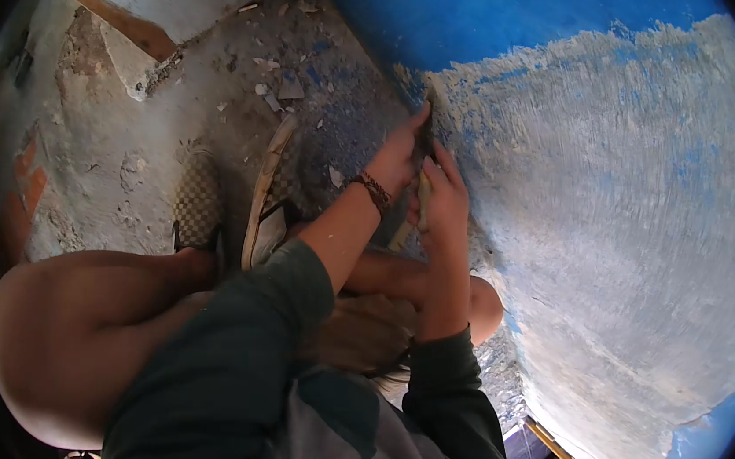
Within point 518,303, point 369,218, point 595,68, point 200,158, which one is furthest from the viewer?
point 518,303

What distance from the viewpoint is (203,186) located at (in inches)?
14.55

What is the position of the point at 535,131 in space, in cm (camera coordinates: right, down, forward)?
(18.0, -10.5, 23.8)

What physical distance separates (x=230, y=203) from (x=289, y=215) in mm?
138

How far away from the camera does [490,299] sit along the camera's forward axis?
0.43 m

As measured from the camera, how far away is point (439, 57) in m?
0.28

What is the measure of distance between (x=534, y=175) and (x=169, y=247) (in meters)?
0.60

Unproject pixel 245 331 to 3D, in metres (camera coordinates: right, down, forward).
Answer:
(-0.099, 0.083, 0.195)

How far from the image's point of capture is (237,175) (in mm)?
423

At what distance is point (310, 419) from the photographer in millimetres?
182

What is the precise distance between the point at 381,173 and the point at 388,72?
0.23 metres

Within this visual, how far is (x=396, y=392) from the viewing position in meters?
0.43

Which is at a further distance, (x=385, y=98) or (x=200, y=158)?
(x=385, y=98)

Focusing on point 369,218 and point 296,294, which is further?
point 369,218

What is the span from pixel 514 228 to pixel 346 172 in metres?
0.30

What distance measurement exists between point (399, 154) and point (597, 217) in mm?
251

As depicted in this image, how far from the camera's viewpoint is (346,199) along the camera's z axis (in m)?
0.30

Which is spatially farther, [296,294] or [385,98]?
[385,98]

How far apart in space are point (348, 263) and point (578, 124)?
0.28 m

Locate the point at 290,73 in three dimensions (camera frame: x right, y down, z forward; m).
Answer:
(-0.134, -0.270, 0.400)

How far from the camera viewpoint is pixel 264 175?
344 mm

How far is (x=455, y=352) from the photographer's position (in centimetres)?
31.1

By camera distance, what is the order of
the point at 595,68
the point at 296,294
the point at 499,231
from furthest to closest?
the point at 499,231 > the point at 296,294 > the point at 595,68
